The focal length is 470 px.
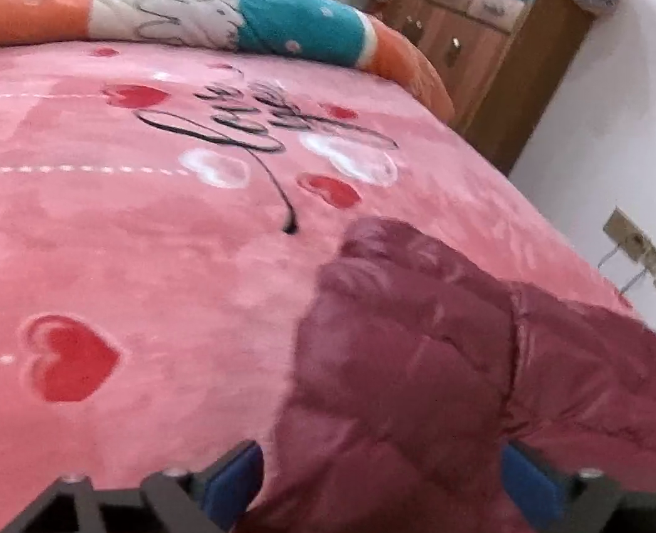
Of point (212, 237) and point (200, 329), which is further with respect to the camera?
point (212, 237)

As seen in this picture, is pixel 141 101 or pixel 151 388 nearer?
pixel 151 388

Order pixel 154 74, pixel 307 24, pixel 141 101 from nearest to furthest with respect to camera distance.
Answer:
1. pixel 141 101
2. pixel 154 74
3. pixel 307 24

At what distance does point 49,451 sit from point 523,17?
4.941ft

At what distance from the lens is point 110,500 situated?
0.081 metres

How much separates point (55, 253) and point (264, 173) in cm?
18.3

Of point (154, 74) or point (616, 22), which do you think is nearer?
point (154, 74)

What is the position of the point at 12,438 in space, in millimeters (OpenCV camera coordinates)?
(-138, 65, 156)

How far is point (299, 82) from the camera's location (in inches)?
25.26

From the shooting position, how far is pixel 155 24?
0.652 metres

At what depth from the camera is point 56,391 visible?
0.599ft

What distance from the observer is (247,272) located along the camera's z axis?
0.927ft

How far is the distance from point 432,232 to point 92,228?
261 millimetres

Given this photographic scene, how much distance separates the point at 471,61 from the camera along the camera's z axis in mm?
1406

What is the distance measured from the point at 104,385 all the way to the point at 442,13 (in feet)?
5.753

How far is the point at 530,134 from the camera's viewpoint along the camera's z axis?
152.1cm

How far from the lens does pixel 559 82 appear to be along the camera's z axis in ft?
4.572

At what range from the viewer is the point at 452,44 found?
1483mm

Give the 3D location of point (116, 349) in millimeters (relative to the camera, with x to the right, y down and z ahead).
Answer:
(-105, 37, 211)

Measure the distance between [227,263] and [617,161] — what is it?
1350 millimetres

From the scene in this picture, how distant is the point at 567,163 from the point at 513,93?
295mm

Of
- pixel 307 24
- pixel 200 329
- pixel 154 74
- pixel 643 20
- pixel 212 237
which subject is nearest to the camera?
pixel 200 329

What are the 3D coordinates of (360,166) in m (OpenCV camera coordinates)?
(0.029, -0.096, 0.440)
